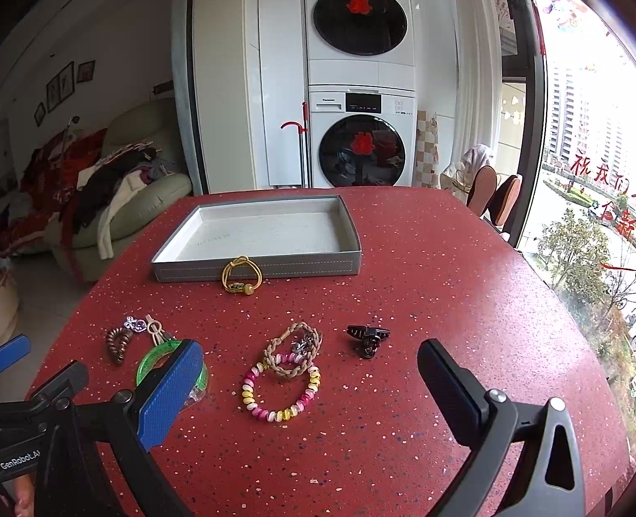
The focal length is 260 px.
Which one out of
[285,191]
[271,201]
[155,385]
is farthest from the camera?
[285,191]

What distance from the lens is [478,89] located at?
2.875 feet

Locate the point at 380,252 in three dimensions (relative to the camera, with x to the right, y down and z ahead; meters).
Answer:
(0.095, -0.010, 0.378)

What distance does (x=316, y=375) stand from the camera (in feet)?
0.665

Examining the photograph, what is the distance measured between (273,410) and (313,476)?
6.6cm

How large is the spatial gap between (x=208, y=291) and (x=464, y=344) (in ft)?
1.026

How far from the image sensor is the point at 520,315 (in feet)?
0.819

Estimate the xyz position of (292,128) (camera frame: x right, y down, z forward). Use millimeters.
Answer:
(-138, -741, 1315)

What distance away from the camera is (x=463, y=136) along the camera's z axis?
1.095 m

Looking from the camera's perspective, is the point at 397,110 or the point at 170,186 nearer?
the point at 170,186

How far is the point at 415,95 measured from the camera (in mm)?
1130

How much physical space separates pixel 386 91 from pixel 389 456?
1479mm

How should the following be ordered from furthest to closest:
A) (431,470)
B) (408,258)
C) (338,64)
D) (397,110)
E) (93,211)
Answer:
(397,110) → (338,64) → (93,211) → (408,258) → (431,470)

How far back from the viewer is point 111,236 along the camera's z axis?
0.899 m

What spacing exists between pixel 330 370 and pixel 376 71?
56.32 inches

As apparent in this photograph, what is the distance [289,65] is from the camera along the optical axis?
1.100 m

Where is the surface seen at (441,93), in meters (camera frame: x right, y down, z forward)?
(0.792, -1.057, 1.232)

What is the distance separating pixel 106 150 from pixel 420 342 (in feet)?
6.914

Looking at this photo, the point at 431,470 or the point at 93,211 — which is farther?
the point at 93,211

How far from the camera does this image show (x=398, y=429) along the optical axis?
16.2cm

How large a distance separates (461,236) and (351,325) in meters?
0.313

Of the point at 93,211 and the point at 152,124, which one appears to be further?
the point at 152,124

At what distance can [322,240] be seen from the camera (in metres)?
0.405
